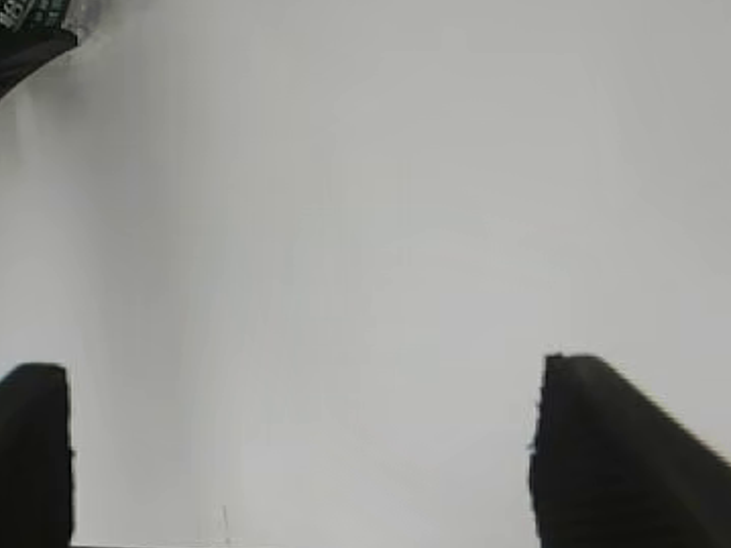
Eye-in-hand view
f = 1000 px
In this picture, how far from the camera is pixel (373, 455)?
About 0.400 meters.
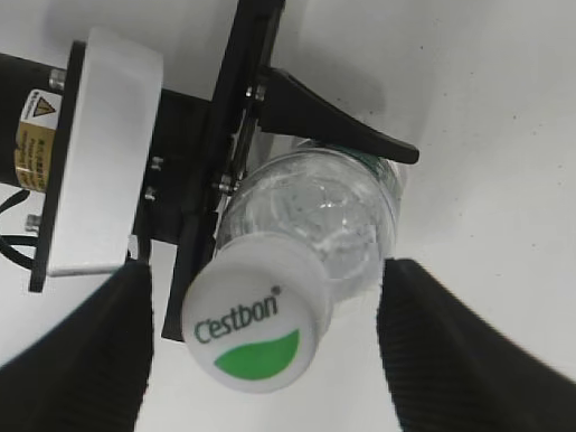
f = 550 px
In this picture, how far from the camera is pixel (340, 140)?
About 0.249 meters.
